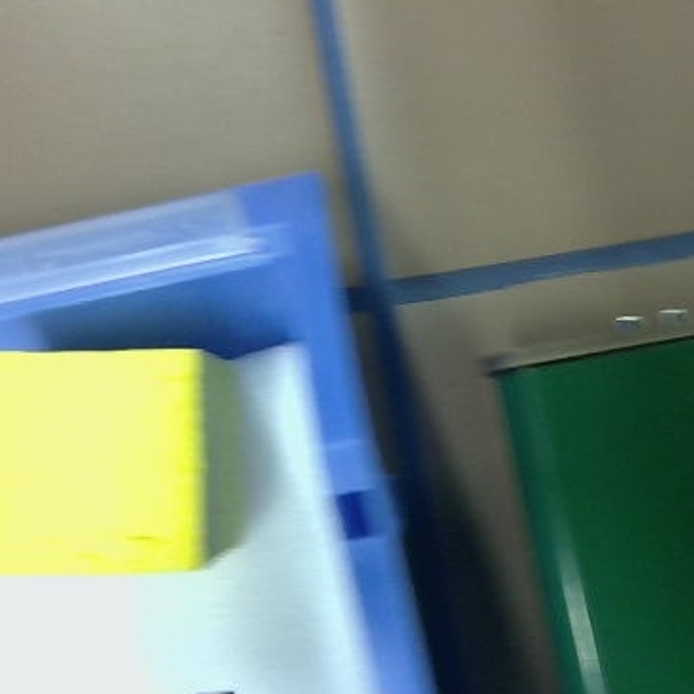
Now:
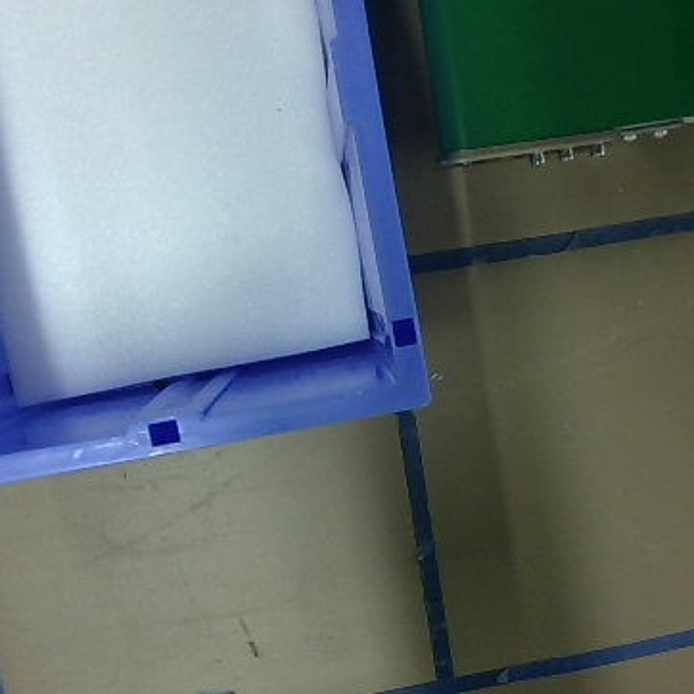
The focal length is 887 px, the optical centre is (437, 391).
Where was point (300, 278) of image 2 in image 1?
out of view
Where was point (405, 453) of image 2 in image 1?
out of view
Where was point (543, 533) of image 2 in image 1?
out of view
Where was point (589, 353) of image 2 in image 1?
out of view
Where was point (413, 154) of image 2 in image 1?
out of view
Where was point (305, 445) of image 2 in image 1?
out of view
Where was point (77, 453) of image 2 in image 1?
out of view
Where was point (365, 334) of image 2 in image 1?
out of view
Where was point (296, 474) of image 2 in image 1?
out of view
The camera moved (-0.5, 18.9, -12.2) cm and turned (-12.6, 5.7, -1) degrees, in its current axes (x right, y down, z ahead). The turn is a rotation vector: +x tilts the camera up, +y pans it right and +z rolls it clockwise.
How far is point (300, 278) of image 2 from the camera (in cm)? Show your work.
Match in image 1: out of view, so can't triangulate
Estimated depth ≈ 43.1 cm
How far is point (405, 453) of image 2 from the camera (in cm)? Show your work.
Match in image 1: out of view, so can't triangulate
Estimated depth ≈ 48.0 cm
